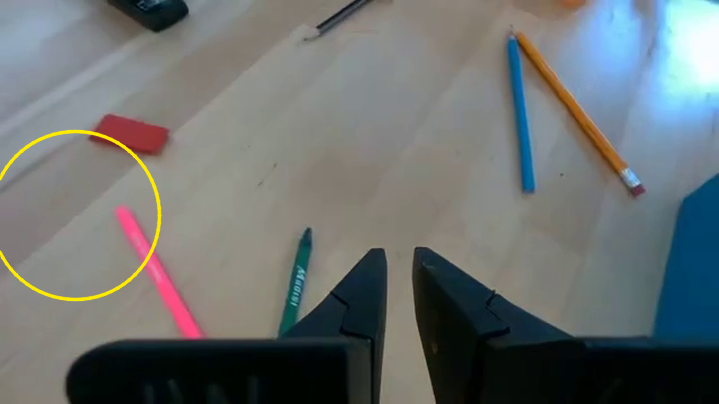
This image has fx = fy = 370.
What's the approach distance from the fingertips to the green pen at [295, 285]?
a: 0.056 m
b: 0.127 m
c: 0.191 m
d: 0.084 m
d

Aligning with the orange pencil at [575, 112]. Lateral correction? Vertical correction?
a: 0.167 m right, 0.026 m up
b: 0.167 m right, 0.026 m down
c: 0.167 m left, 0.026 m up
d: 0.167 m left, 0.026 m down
a

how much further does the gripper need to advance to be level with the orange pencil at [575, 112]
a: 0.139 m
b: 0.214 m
b

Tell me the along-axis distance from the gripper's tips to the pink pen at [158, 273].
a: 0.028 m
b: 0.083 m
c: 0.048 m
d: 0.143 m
b

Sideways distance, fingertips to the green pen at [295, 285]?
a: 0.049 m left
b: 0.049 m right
a

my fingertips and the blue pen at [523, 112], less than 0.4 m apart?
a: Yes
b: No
a

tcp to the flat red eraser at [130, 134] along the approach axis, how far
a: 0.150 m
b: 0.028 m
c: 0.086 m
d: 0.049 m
a

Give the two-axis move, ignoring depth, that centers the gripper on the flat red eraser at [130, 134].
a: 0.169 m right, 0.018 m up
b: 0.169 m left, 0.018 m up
b

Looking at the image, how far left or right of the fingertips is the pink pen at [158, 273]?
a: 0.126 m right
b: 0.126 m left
b

